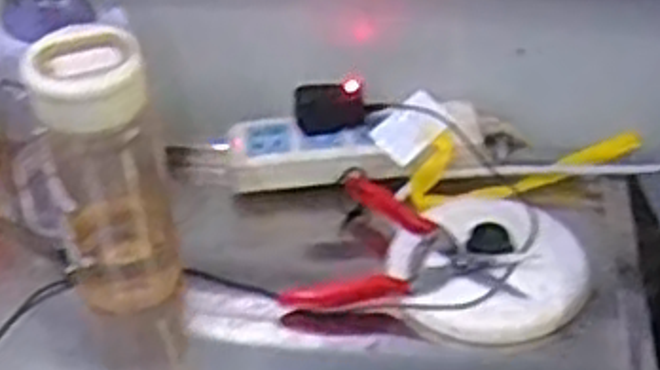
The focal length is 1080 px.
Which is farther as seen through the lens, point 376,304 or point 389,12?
point 389,12

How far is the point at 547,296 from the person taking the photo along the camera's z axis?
748mm

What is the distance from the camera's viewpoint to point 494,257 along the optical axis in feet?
2.556

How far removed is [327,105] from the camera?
87.2 centimetres

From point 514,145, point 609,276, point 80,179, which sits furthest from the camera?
point 514,145

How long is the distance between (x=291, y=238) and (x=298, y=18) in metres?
0.182

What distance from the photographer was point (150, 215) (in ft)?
2.502

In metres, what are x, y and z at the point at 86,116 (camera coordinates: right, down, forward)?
(-0.150, -0.042, 0.681)

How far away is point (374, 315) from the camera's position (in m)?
0.780

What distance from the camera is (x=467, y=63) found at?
0.893 metres

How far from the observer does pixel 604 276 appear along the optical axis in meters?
0.822

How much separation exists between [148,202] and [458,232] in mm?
226

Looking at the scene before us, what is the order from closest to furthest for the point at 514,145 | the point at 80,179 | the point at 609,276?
the point at 80,179, the point at 609,276, the point at 514,145

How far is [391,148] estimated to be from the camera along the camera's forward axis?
861mm

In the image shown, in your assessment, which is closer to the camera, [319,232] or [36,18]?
[36,18]

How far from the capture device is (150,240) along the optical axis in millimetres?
772

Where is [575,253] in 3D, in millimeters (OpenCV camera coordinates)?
(184, 51, 803)

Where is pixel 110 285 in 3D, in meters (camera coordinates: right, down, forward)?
(-0.151, 0.069, 0.762)

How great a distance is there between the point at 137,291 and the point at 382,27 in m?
0.289

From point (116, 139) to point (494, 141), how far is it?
1.119 ft

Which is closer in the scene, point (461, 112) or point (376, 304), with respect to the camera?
point (376, 304)

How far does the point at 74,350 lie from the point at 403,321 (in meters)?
0.383

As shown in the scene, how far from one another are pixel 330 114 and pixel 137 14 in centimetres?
18.9
